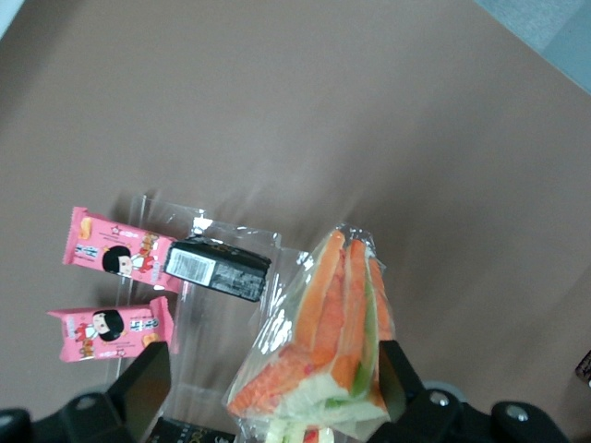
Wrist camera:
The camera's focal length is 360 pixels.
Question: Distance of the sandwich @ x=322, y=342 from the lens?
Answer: The z-distance from the camera to the sandwich @ x=322, y=342 is 15.8 cm.

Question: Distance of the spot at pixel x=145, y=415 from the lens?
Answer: The z-distance from the camera to the spot at pixel x=145, y=415 is 11.8 cm.

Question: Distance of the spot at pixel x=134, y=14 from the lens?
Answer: The z-distance from the camera to the spot at pixel x=134, y=14 is 37.9 cm.

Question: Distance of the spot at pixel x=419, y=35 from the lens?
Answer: The z-distance from the camera to the spot at pixel x=419, y=35 is 37.8 cm.

